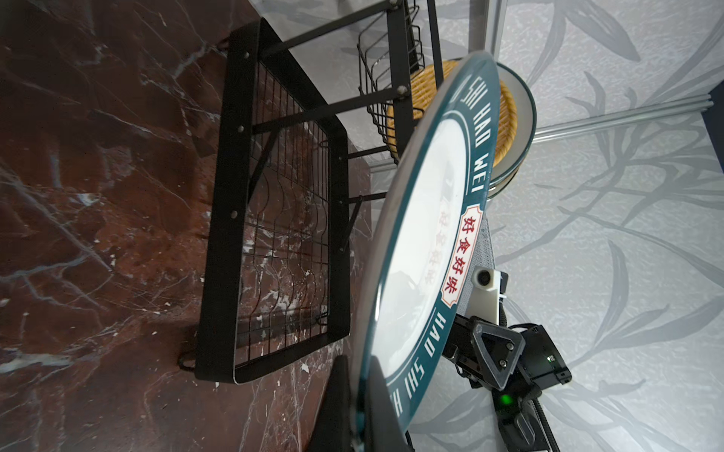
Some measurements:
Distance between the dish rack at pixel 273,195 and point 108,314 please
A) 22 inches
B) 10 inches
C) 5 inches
B) 10 inches
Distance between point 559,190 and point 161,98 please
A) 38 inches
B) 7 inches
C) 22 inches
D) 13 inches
A) 38 inches
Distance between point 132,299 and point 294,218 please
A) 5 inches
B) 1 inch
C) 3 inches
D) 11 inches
D) 11 inches
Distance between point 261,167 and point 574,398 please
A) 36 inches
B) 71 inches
A) 36 inches
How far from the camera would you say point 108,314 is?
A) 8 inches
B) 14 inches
A) 8 inches
